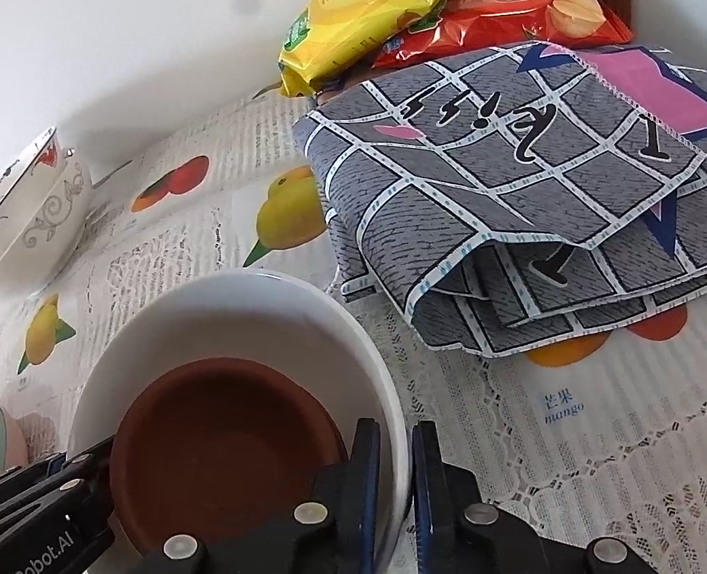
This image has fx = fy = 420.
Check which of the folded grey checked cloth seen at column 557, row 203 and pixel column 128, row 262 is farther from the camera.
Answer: Pixel column 128, row 262.
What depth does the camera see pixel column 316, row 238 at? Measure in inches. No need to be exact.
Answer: Approx. 9 in.
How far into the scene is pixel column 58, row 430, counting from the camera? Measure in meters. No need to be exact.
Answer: Approx. 0.22 m.
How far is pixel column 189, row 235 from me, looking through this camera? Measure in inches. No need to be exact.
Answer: Approx. 11 in.
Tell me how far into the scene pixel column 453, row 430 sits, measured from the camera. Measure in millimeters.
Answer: Approx. 151 mm.
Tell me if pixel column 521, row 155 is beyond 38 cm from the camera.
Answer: No.
